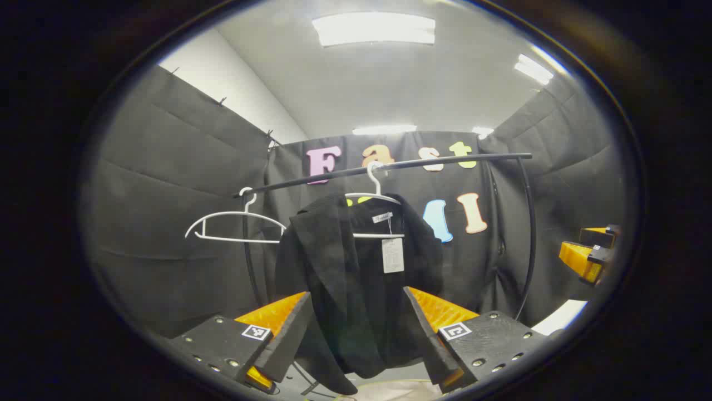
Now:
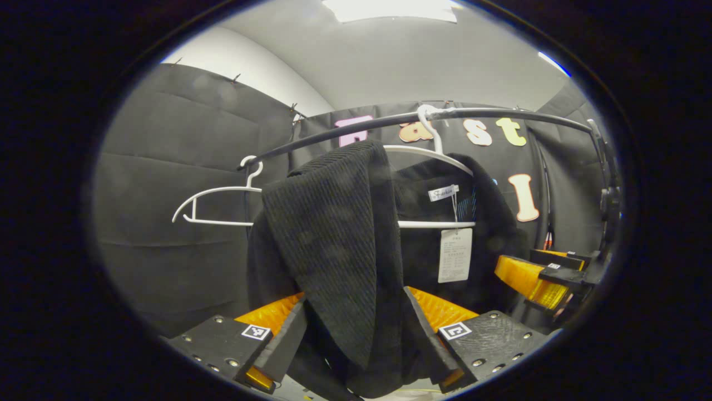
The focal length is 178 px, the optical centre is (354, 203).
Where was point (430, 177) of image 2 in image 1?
[373, 209]
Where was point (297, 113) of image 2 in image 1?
[272, 140]
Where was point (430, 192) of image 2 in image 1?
[373, 218]
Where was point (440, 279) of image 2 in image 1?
[385, 270]
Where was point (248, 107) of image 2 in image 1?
[231, 132]
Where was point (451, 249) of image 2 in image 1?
[389, 251]
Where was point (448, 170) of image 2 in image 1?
[385, 204]
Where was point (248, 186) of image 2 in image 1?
[246, 211]
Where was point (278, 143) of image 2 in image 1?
[257, 171]
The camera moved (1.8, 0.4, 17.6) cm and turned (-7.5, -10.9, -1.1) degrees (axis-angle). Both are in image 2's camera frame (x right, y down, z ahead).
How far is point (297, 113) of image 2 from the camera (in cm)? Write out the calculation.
Same point in image 1: (272, 140)
Lens distortion: too large to triangulate
Depth by eye ~ 140.1 cm
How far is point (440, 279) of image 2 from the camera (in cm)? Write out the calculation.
Same point in image 1: (385, 270)
Lens distortion: too large to triangulate
Depth by eye ~ 22.7 cm
